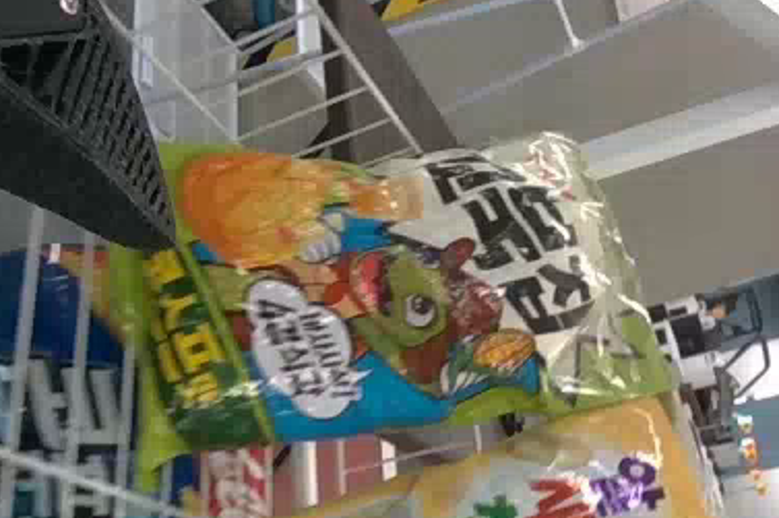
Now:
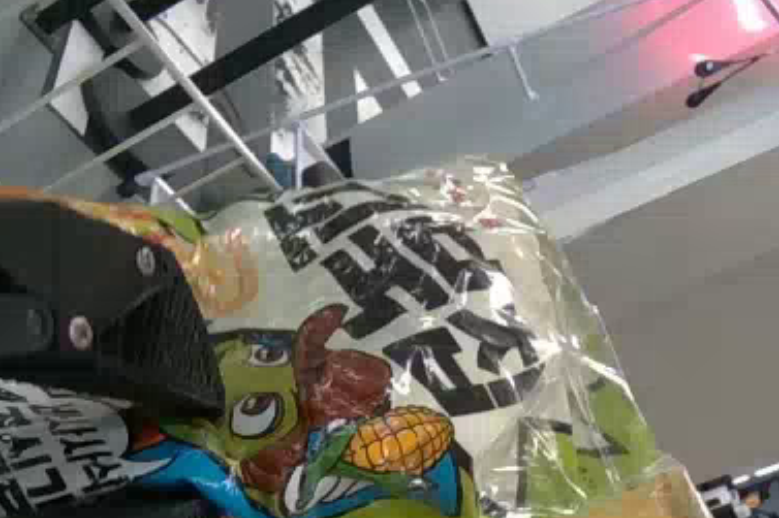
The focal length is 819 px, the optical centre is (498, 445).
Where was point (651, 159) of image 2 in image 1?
[667, 136]
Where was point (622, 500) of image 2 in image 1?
[632, 384]
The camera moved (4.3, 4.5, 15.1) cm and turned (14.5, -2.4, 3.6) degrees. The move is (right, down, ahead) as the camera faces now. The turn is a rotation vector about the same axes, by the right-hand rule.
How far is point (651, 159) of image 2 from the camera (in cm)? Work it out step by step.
Same point in image 1: (667, 136)
Lens distortion: small
Without the rotation = (667, 136) rotated by (-14.5, 2.4, -3.6) degrees = (679, 344)
Disparity in y = 344 - 159 = 185 px
Pixels from centre = 344 - 445 = -101 px
Depth = (focal length * move down - pixels from centre * move ahead) / disparity = (819 * 4.5 - (-101) * 15.1) / 185 = (3685.5 - (-1525.1)) / 185 = 5210.6 / 185 = 28.2 cm
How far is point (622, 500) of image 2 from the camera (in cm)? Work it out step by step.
Same point in image 1: (632, 384)
Lens distortion: small
Without the rotation = (632, 384) rotated by (-14.5, 2.4, -3.6) degrees = (672, 584)
Disparity in y = 584 - 500 = 84 px
Pixels from centre = 584 - 445 = 139 px
Depth = (focal length * move down - pixels from centre * move ahead) / disparity = (819 * 4.5 - 139 * 15.1) / 84 = (3685.5 - 2098.9) / 84 = 1586.6 / 84 = 18.9 cm
